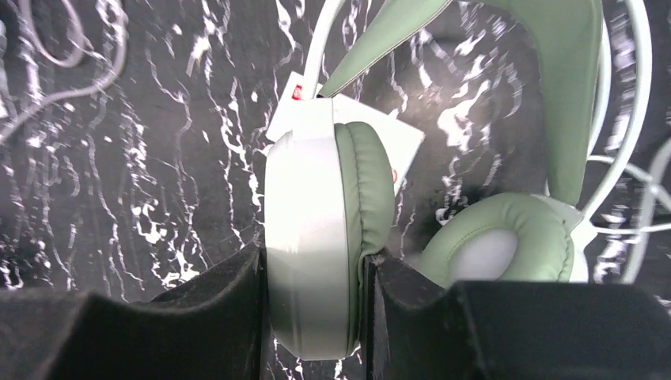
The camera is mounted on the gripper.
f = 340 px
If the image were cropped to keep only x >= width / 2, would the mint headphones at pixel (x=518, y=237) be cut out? No.
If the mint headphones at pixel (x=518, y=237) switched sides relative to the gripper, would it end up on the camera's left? Yes.
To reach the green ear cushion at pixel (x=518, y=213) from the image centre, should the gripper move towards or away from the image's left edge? Away from.
